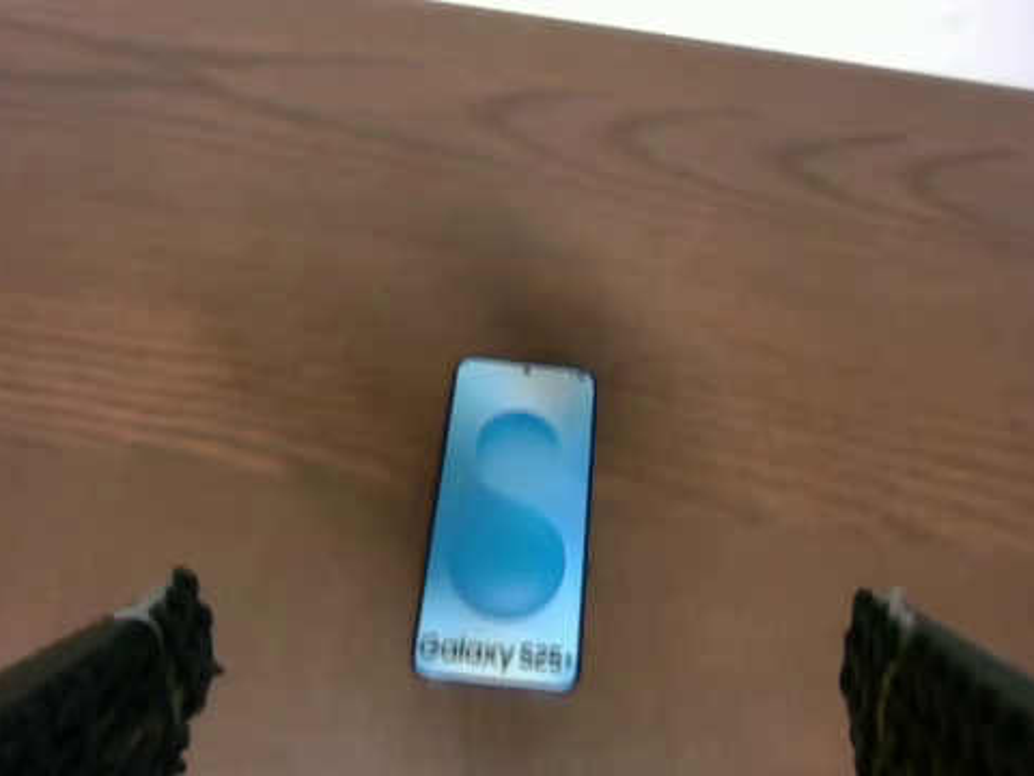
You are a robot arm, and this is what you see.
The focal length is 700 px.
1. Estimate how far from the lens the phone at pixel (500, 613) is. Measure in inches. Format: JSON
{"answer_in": 12.4}
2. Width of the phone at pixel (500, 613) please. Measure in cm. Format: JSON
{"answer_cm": 7.4}
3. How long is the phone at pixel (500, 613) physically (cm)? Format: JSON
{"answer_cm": 15.4}
